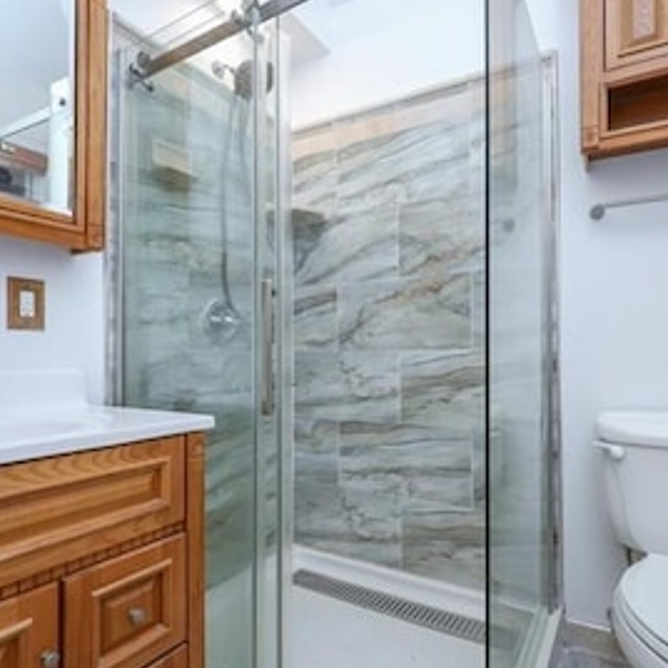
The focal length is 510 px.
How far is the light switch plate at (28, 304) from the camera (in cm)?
124.7
